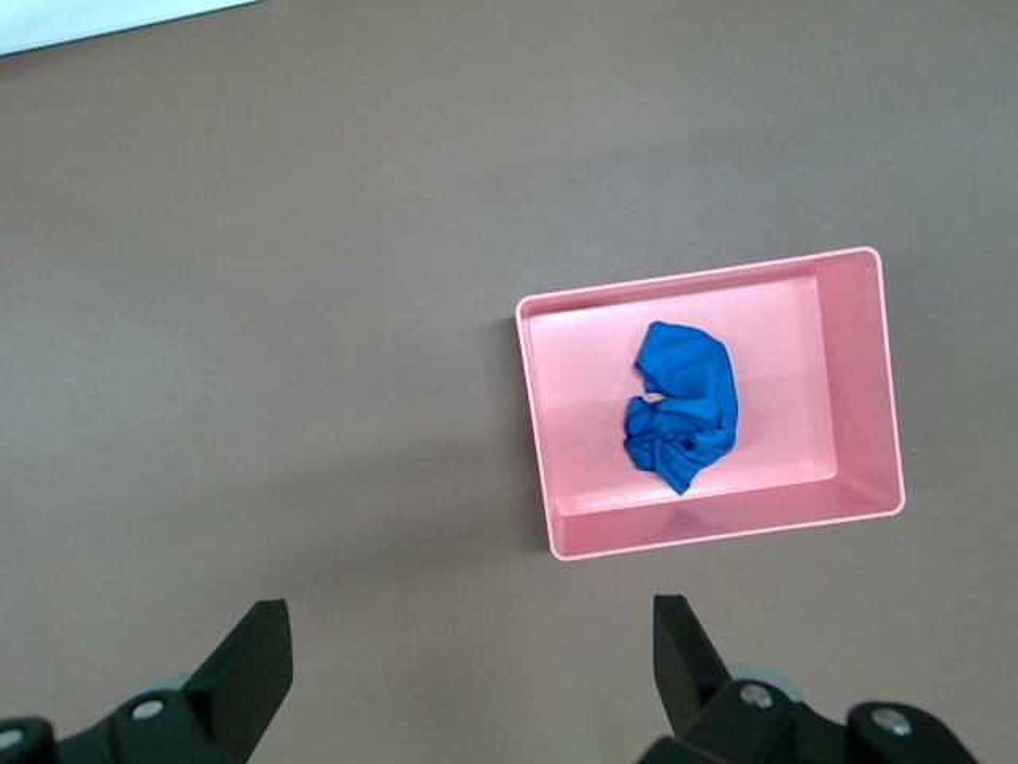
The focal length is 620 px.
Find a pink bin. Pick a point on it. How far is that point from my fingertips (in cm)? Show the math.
Where the fingertips would meet: pixel (472, 608), depth ≈ 16.4 cm
Pink bin: pixel (800, 322), depth ≈ 63.5 cm
Ahead = object depth - fingertip depth = 63.5 - 16.4 = 47.1 cm
Right of the fingertips ≈ 31.0 cm
Down from the fingertips ≈ -12.4 cm
Straight-line distance = sqrt(ahead^2 + right^2 + down^2) = sqrt(47.1^2 + 31.0^2 + (-12.4)^2) = 57.7 cm
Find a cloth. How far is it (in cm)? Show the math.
Pixel: (679, 433)
Opposite edges: (669, 482), (701, 329)
Size in the image = sqrt((701 - 669)^2 + (482 - 329)^2) = 156 px
Actual size ≈ 16.0 cm
Distance = focal length * actual size / size in the image = 620 * 16.0 / 156 = 63.6 cm
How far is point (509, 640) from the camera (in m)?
0.673
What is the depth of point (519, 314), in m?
0.561
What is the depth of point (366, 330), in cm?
64.8
